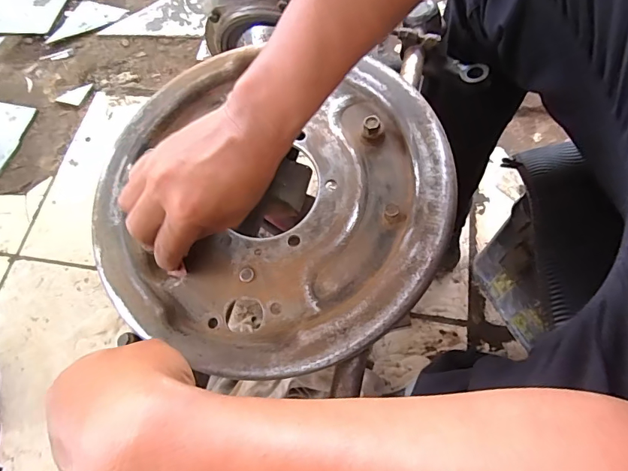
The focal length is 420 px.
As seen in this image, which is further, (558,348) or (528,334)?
(528,334)

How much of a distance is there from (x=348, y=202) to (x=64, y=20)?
1041 millimetres

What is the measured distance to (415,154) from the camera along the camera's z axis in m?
0.339

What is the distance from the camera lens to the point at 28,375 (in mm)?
642

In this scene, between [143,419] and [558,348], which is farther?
[558,348]

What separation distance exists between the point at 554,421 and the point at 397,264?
0.167 metres

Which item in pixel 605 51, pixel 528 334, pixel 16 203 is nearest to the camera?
pixel 605 51

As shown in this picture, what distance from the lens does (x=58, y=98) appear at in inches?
35.06

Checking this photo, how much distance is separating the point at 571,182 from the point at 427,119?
0.251 meters

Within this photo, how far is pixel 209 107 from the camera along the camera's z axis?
40.2 centimetres

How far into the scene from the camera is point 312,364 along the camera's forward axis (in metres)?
0.295

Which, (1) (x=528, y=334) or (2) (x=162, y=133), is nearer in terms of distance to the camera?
(2) (x=162, y=133)

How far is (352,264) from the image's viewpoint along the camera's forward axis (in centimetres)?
32.8

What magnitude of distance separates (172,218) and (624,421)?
0.246m

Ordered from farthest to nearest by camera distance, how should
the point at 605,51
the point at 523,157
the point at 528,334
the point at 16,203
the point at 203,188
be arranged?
the point at 16,203, the point at 528,334, the point at 523,157, the point at 605,51, the point at 203,188

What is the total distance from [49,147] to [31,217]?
0.167m

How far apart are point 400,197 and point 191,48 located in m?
0.803

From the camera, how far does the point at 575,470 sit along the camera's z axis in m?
0.133

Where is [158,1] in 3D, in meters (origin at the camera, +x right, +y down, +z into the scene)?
(-0.385, -0.577, 1.013)

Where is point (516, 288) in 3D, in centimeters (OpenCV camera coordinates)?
(27.7, 7.3, 58.9)

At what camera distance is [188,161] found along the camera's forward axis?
0.889 ft

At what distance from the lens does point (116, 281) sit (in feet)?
1.082

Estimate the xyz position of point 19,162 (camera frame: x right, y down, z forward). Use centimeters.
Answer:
(-59.4, -14.7, 81.5)
